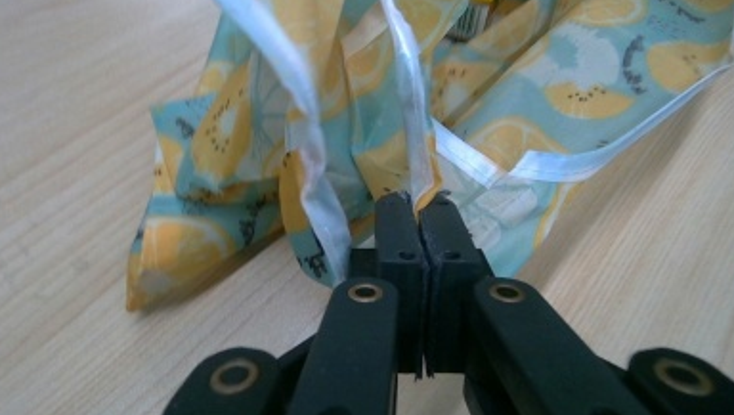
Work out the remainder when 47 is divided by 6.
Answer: 5
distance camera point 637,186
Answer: I'd say 17.5 cm.
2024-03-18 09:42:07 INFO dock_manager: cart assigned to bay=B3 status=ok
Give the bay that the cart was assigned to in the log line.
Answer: Bay B3
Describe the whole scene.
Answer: A black gripper with brass-coloured rings at its joints reaches toward a crumpled, printed piece of material with pale shiny trim. The material is yellow and blue-green and lies on a light, wood-grained surface.
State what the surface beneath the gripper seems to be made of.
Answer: It seems to be made of light wood or a wood-look laminate.
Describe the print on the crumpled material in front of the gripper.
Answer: Yellow citrus slices on blue-green
